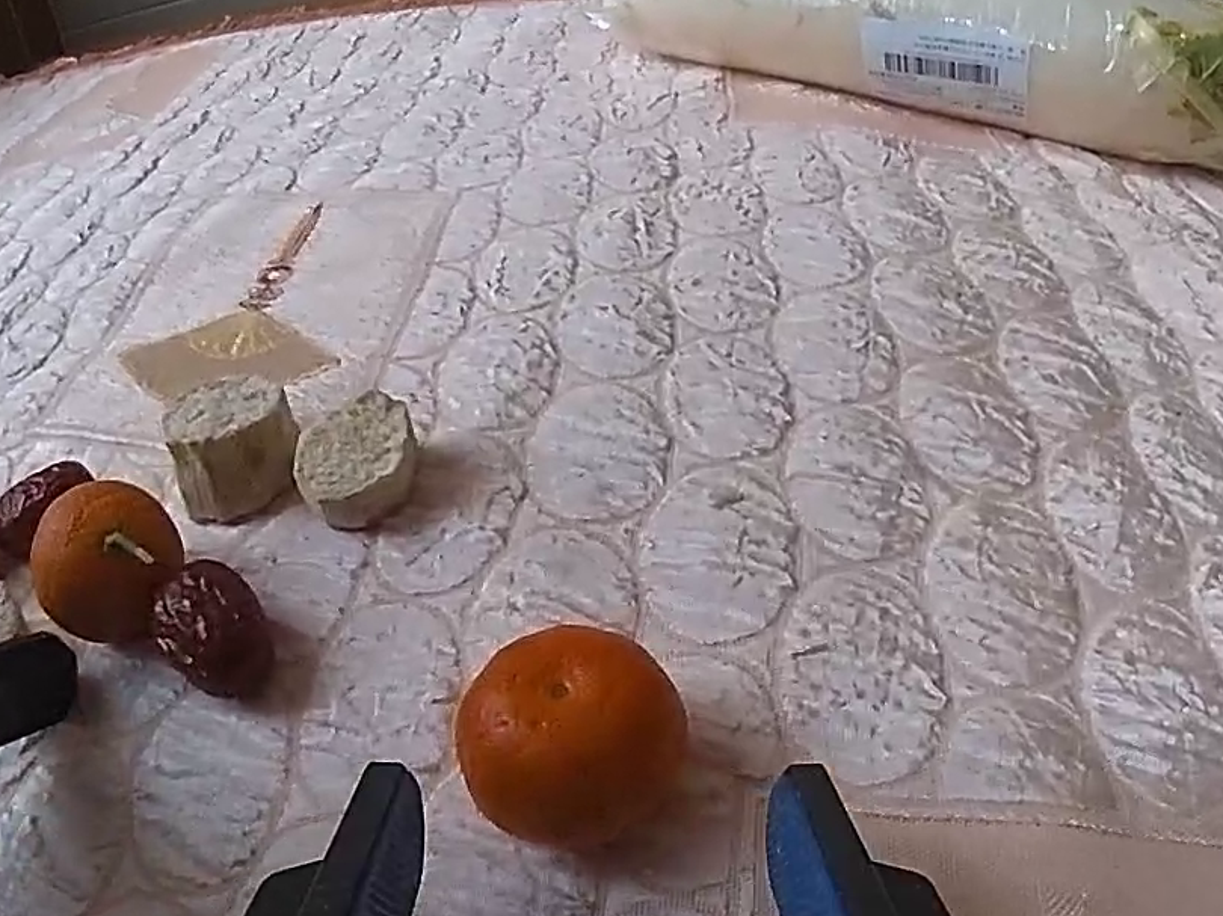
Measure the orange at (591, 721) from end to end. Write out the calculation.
Physical size ≈ 3.4 cm
Edges: (471, 799), (665, 674)
Apparent size = sqrt((665 - 471)^2 + (799 - 674)^2) = 231 px
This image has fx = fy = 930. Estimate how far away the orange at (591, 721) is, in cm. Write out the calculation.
Distance from the camera = focal length * physical size / apparent size = 930 * 3.4 / 231 = 13.7 cm
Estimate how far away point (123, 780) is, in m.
0.157
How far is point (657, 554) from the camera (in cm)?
18.0
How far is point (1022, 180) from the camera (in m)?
0.265
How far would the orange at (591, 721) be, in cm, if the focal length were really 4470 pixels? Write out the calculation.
Distance from the camera = focal length * physical size / apparent size = 4470 * 3.4 / 231 = 65.8 cm
